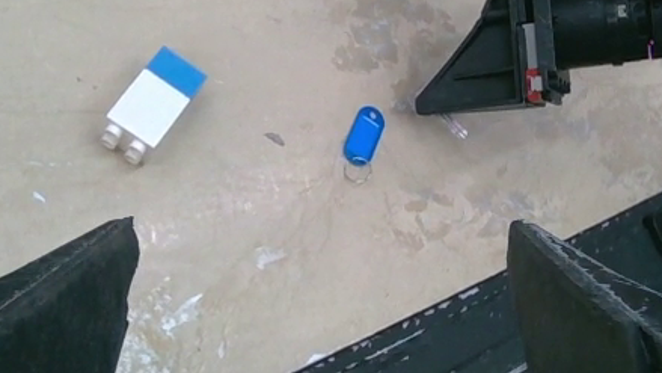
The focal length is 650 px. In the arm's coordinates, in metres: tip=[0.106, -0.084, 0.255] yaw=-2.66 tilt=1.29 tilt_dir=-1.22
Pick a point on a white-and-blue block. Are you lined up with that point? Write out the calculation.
White-and-blue block: at (153, 106)
Where the gripper would land if lowered vertically: (142, 334)
Error right in the picture ≈ -0.015 m
Error up in the picture ≈ 0.120 m
Picture right, in the arm's axes = (cos(yaw), sin(yaw)) = (cos(-2.66), sin(-2.66)) = (-0.886, -0.463)
Picture up, in the arm's axes = (-sin(yaw), cos(yaw)) = (0.463, -0.886)
Move = error right × picture right + error up × picture up = -0.015 × (-0.886, -0.463) + 0.120 × (0.463, -0.886) = (0.069, -0.099) m
Goal = tip + move = (0.106, -0.084) + (0.069, -0.099) = (0.175, -0.183) m
Length of the move = √(0.069² + (-0.099)²) = 0.121 m
Lined up (within 0.02 m)? 0.121 ≥ 0.02, so no
